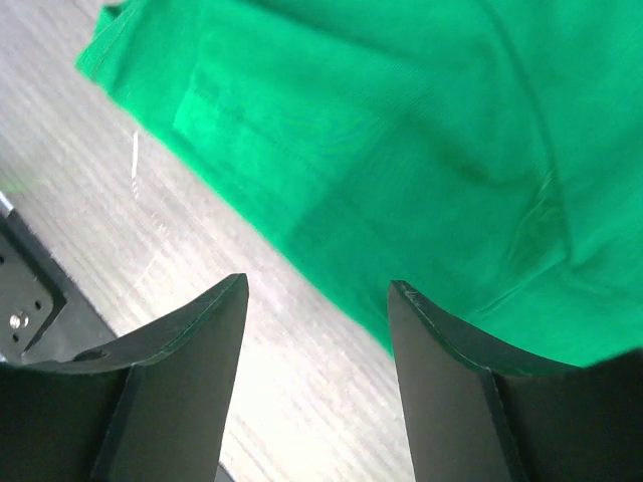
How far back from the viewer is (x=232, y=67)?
0.177 metres

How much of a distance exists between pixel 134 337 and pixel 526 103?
14.7 cm

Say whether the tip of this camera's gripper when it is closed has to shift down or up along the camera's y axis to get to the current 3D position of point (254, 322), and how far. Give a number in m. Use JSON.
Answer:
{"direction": "down", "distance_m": 0.026}

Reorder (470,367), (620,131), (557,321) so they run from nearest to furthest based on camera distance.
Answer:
1. (470,367)
2. (620,131)
3. (557,321)

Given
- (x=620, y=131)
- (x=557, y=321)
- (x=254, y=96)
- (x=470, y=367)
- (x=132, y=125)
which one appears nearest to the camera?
(x=470, y=367)

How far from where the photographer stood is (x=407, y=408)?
11.4cm

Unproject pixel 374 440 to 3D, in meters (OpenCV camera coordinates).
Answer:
(0.026, 0.102, 0.200)

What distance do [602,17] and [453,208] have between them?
0.079 meters

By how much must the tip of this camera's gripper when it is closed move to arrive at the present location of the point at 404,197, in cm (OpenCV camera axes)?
(3.7, -3.6, 1.5)

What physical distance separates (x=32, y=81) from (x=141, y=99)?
91 millimetres

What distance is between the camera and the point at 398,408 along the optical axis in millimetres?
192

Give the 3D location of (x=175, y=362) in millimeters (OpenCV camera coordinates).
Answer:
(-29, 24, 77)

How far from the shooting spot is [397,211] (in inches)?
6.58

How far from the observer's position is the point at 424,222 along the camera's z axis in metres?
0.164

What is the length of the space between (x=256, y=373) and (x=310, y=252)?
8.1cm

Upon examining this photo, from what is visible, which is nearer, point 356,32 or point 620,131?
point 620,131

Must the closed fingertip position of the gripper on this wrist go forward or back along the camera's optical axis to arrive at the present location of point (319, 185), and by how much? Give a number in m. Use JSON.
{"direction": "forward", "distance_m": 0.027}

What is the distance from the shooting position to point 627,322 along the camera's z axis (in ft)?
0.480

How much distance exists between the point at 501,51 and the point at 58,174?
24.8cm

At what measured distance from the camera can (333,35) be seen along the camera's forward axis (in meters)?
0.159

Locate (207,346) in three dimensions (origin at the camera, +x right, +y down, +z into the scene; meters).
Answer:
(-0.029, 0.027, 0.098)

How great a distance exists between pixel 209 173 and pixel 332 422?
0.143 metres

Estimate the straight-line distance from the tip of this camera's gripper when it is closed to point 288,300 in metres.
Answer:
0.055

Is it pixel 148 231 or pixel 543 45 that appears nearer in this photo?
pixel 543 45

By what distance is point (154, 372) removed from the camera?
0.068 m

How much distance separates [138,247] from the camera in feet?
0.749

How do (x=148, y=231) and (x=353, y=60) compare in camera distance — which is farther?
(x=148, y=231)
